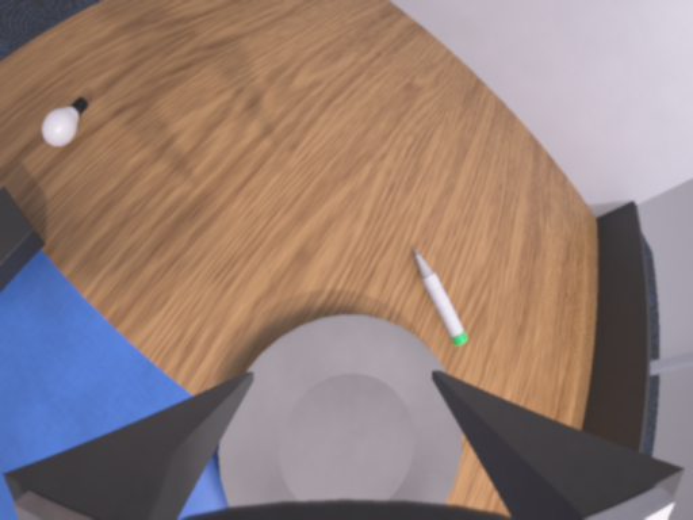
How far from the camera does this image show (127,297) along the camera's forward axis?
0.719 feet

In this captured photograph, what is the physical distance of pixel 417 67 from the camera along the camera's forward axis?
0.493 metres

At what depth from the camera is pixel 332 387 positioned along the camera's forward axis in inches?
10.54

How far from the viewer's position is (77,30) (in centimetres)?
24.6

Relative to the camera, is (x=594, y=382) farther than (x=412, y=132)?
Yes

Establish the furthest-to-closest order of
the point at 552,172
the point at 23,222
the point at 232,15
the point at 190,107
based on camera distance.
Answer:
1. the point at 552,172
2. the point at 232,15
3. the point at 190,107
4. the point at 23,222

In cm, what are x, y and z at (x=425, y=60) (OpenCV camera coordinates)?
(13.2, -33.4, 51.5)

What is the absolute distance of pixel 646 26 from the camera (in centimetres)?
34.4

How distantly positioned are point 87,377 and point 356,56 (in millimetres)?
474

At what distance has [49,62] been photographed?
224 mm

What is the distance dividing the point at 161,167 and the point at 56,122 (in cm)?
10.2

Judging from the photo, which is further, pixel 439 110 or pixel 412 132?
pixel 439 110

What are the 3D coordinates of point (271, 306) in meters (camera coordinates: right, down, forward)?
(-0.059, 0.037, 0.270)

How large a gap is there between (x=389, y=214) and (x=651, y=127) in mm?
594

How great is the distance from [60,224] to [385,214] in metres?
0.298

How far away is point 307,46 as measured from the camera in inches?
15.36

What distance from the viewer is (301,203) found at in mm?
313
